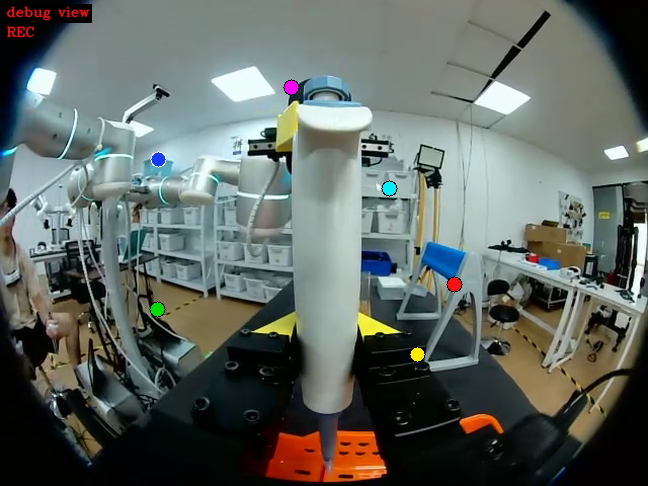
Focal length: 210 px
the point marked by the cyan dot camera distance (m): 2.2
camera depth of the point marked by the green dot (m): 1.8
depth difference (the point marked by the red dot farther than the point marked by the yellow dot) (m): 0.3
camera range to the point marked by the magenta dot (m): 2.1
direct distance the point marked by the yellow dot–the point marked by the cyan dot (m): 2.3
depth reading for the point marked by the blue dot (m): 2.5
